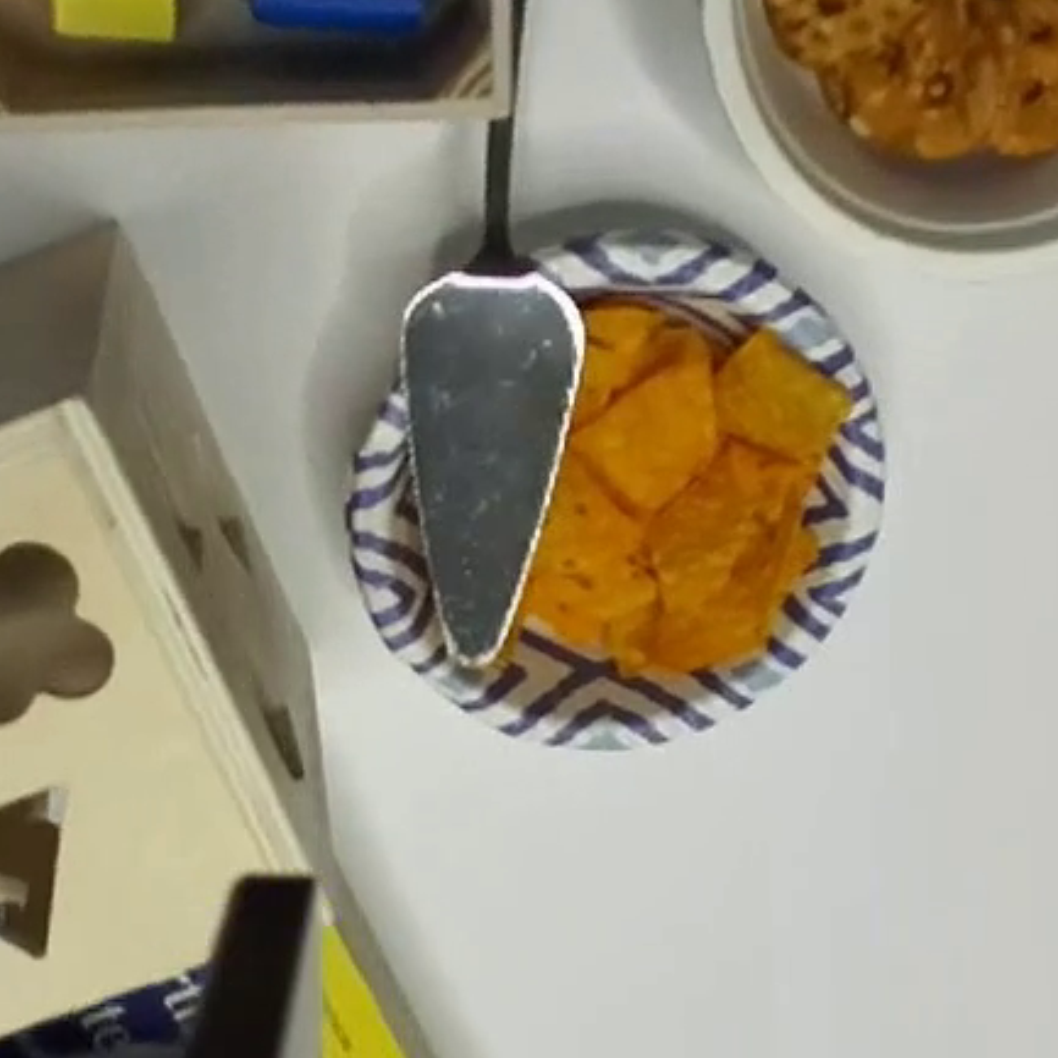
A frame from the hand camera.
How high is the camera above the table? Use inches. 19.2 inches
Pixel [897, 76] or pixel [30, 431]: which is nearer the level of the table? Pixel [897, 76]
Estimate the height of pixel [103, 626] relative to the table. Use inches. 5.1 inches
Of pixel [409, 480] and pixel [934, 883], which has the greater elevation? Pixel [409, 480]
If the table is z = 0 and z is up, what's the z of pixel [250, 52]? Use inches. 0.6 inches
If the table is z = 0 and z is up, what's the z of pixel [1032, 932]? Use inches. 0.0 inches
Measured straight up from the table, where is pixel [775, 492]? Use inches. 0.9 inches
